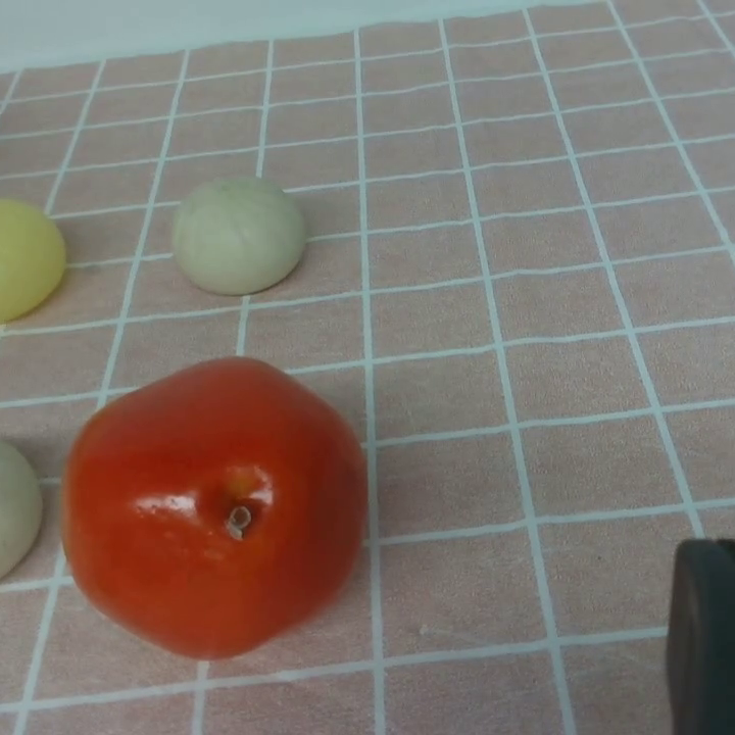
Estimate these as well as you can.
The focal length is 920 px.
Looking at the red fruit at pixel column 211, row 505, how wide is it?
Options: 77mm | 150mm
77mm
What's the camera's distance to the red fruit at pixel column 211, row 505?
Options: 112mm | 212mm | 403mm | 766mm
212mm
